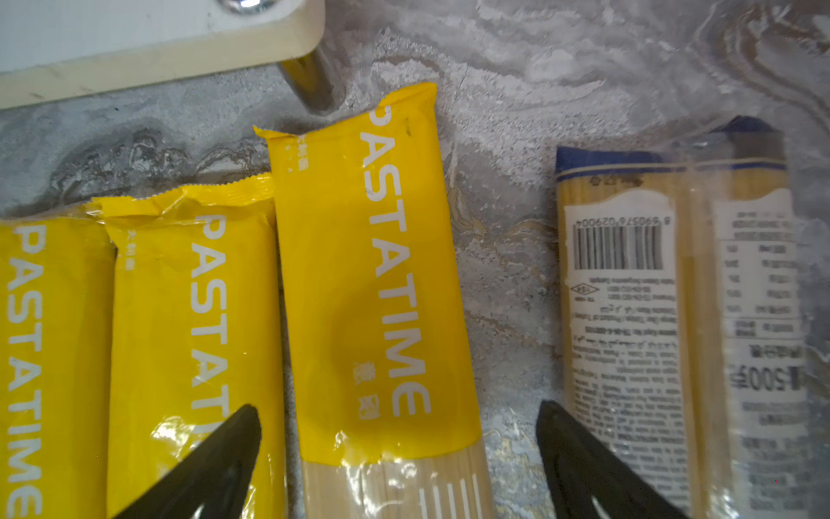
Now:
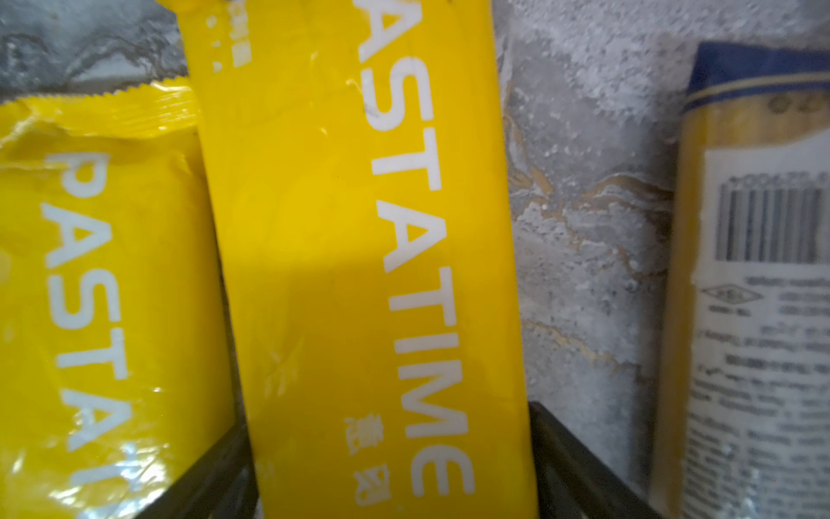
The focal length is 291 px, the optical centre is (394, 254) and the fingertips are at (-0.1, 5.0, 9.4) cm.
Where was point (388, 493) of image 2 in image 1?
[378, 413]
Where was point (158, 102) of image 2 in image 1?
[253, 186]
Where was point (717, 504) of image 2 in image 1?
[592, 427]
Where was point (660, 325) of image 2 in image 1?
[564, 317]
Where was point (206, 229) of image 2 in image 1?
[274, 257]
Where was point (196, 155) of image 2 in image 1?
[271, 214]
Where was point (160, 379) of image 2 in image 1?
[245, 345]
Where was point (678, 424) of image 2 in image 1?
[569, 378]
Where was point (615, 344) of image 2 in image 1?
[535, 331]
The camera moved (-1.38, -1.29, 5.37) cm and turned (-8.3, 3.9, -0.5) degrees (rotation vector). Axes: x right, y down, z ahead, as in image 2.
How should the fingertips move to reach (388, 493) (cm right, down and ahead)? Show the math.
Match in image 1: (378, 413)
Lens distortion: small
Without the rotation = (378, 413) rotated by (8.3, -3.9, 0.5) degrees = (359, 362)
Disparity in y = 362 - 493 = -131 px
Pixels from centre = 362 - 254 = 108 px
Depth = (focal length * move down - pixels from centre * move ahead) / disparity = (291 * (-1.29) - 108 * 5.37) / (-131) = (-375.39 - 579.96) / (-131) = -955.35 / (-131) = 7.3 cm
Right of the camera ~ -0.1 cm
Down from the camera ~ 5.6 cm
Offset = (right, down, depth) - fingertips = (-0.1, 5.6, 7.3) - (-0.1, 5.0, 9.4) = (0.0, 0.6, -2.1) cm
If I closed now, would that point be between the fingertips? yes
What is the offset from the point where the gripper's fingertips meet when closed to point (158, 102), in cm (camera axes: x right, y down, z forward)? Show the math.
Match in image 1: (253, 186)
Lens distortion: small
Without the rotation = (253, 186) rotated by (8.3, -3.9, 0.5) degrees = (221, 135)
Disparity in x = 221 - 158 = 63 px
Pixels from centre = 221 - 394 = -173 px
Depth = (focal length * move right - pixels from centre * move ahead) / disparity = (291 * (-1.38) - (-173) * 5.37) / 63 = (-401.58 - (-929.01)) / 63 = 527.43 / 63 = 8.4 cm
Right of the camera ~ -6.8 cm
Down from the camera ~ -4.1 cm
Offset = (right, down, depth) - fingertips = (-6.8, -4.1, 8.4) - (-0.1, 5.0, 9.4) = (-6.7, -9.1, -1.0) cm
If I closed now, would that point be between the fingertips? no
